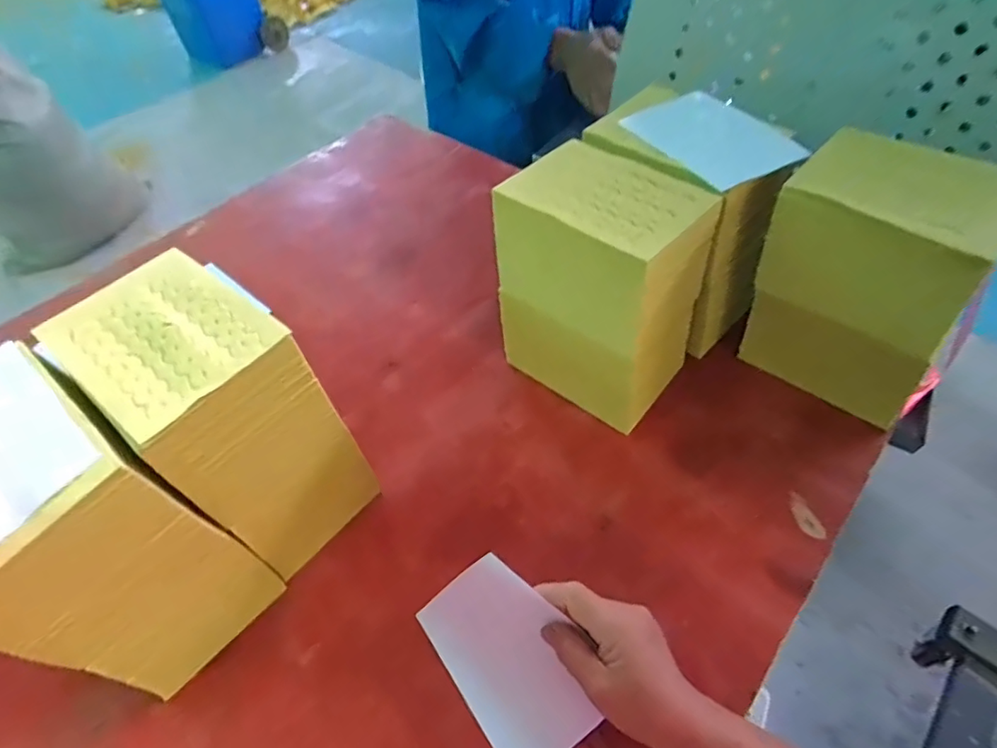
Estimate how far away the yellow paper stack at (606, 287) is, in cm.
54.3
